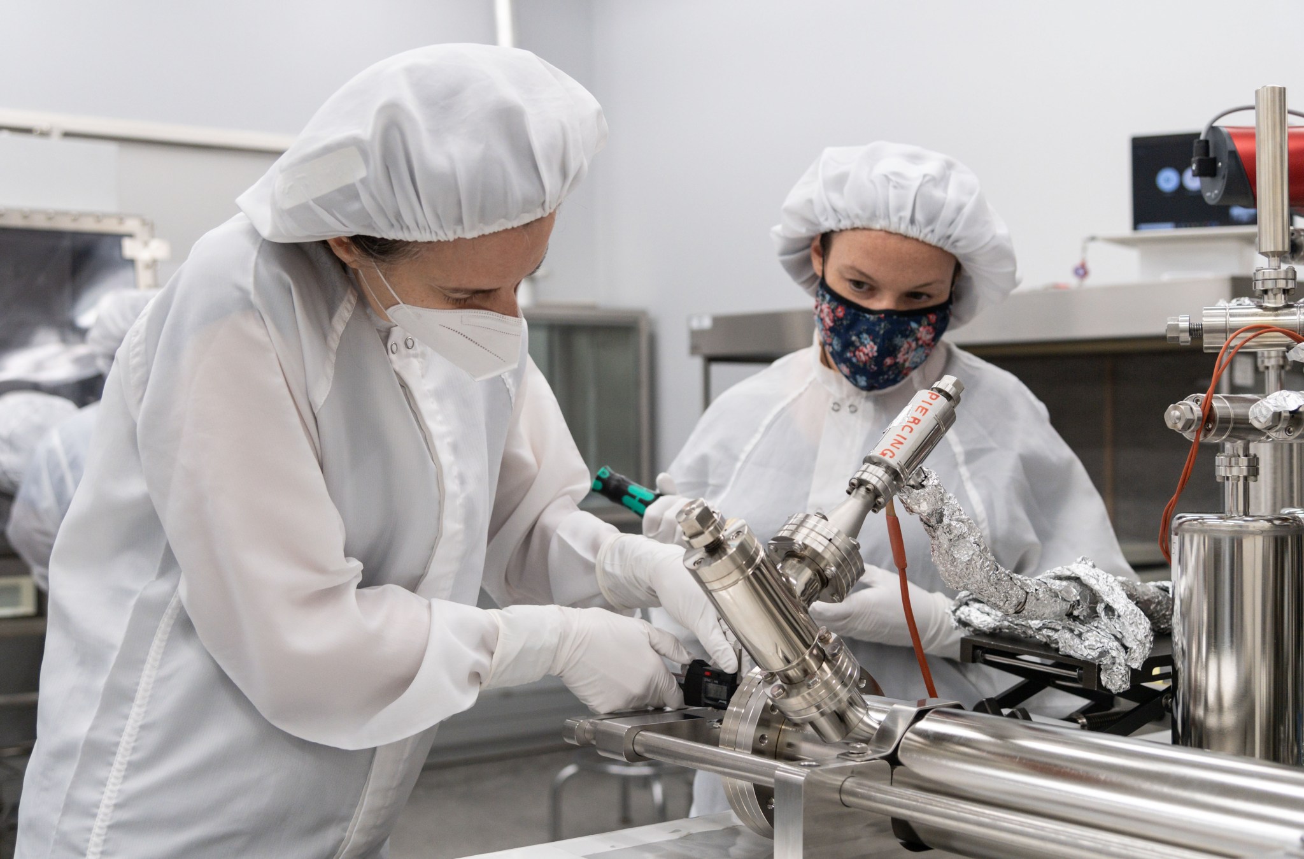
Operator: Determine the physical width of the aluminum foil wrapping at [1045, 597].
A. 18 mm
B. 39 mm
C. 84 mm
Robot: C. 84 mm
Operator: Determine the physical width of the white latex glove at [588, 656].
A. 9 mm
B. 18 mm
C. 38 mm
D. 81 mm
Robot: D. 81 mm
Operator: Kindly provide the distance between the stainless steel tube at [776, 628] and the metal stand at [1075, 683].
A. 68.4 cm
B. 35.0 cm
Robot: B. 35.0 cm
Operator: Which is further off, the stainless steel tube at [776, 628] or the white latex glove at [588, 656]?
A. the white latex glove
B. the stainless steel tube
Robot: A. the white latex glove
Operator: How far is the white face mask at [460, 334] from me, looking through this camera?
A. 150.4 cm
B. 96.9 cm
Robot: A. 150.4 cm
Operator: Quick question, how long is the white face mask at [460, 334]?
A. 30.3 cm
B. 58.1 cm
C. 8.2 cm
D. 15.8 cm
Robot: D. 15.8 cm
